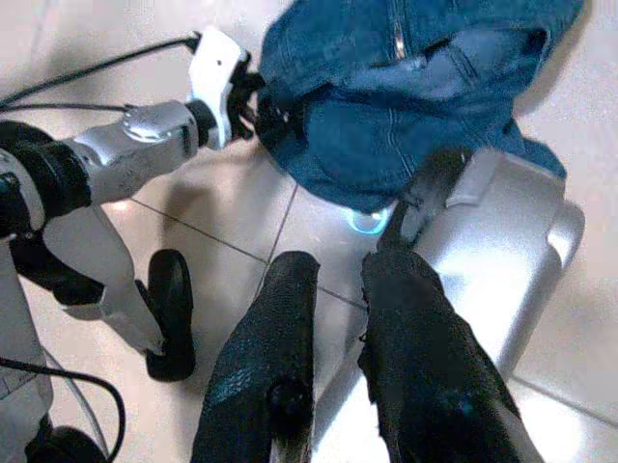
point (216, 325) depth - 0.567 m
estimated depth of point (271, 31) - 0.506 m
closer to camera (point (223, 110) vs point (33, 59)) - point (223, 110)
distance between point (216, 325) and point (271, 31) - 0.411 m
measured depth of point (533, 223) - 0.163 m
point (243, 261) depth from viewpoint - 0.546 m
